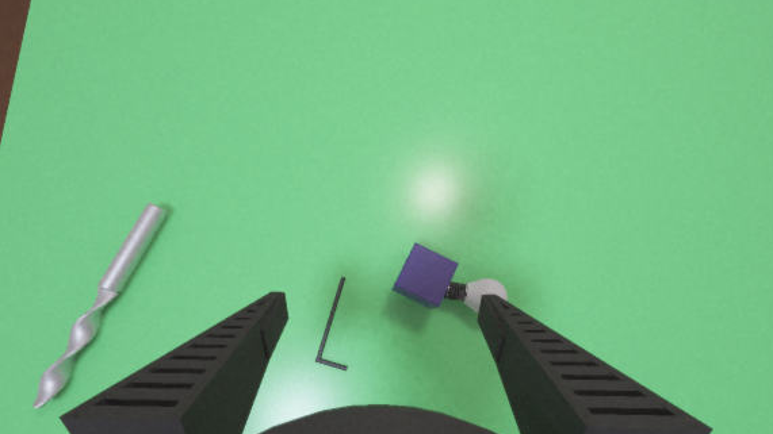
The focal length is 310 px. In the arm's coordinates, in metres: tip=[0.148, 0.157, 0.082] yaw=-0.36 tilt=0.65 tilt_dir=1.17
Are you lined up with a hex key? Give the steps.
Hex key: at (328, 329)
Where the gripper would land if lowered straight down: (378, 312)
Offset right in the picture ≈ -0.032 m
Offset up in the picture ≈ -0.012 m
Picture right, in the arm's axes = (cos(yaw), sin(yaw)) = (cos(-0.36), sin(-0.36)) = (0.936, -0.352)
Picture up, in the arm's axes = (-sin(yaw), cos(yaw)) = (0.352, 0.936)
Move = offset right · picture right + offset up · picture up = -0.032 · (0.936, -0.352) + (-0.012) · (0.352, 0.936) = (-0.034, 0.000) m
Goal = tip + move = (0.148, 0.157) + (-0.034, 0.000) = (0.114, 0.157) m
Length of the move = √((-0.034)² + 0.000²) = 0.034 m
Lined up (within 0.02 m)? 0.034 ≥ 0.02, so no
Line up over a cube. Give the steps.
Cube: at (425, 276)
Where the gripper would land if lowered straight down: (378, 312)
Offset right in the picture ≈ 0.026 m
Offset up in the picture ≈ 0.019 m
Picture right, in the arm's axes = (cos(yaw), sin(yaw)) = (cos(-0.36), sin(-0.36)) = (0.936, -0.352)
Picture up, in the arm's axes = (-sin(yaw), cos(yaw)) = (0.352, 0.936)
Move = offset right · picture right + offset up · picture up = 0.026 · (0.936, -0.352) + 0.019 · (0.352, 0.936) = (0.031, 0.009) m
Goal = tip + move = (0.148, 0.157) + (0.031, 0.009) = (0.179, 0.166) m
Length of the move = √(0.031² + 0.009²) = 0.032 m
Lined up before moving (within 0.02 m)? 0.032 ≥ 0.02, so no
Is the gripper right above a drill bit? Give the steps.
Drill bit: at (104, 298)
Where the gripper would land if lowered straight down: (378, 312)
Offset right in the picture ≈ -0.166 m
Offset up in the picture ≈ 0.005 m
Picture right, in the arm's axes = (cos(yaw), sin(yaw)) = (cos(-0.36), sin(-0.36)) = (0.936, -0.352)
Picture up, in the arm's axes = (-sin(yaw), cos(yaw)) = (0.352, 0.936)
Move = offset right · picture right + offset up · picture up = -0.166 · (0.936, -0.352) + 0.005 · (0.352, 0.936) = (-0.154, 0.063) m
Goal = tip + move = (0.148, 0.157) + (-0.154, 0.063) = (-0.006, 0.220) m
Length of the move = √((-0.154)² + 0.063²) = 0.166 m
Lined up (within 0.02 m)? 0.166 ≥ 0.02, so no
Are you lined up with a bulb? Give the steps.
Bulb: at (474, 292)
Where the gripper would land if lowered straight down: (378, 312)
Offset right in the picture ≈ 0.057 m
Offset up in the picture ≈ 0.012 m
Picture right, in the arm's axes = (cos(yaw), sin(yaw)) = (cos(-0.36), sin(-0.36)) = (0.936, -0.352)
Picture up, in the arm's axes = (-sin(yaw), cos(yaw)) = (0.352, 0.936)
Move = offset right · picture right + offset up · picture up = 0.057 · (0.936, -0.352) + 0.012 · (0.352, 0.936) = (0.058, -0.009) m
Goal = tip + move = (0.148, 0.157) + (0.058, -0.009) = (0.206, 0.148) m
Length of the move = √(0.058² + (-0.009)²) = 0.059 m
Lined up (within 0.02 m)? 0.059 ≥ 0.02, so no
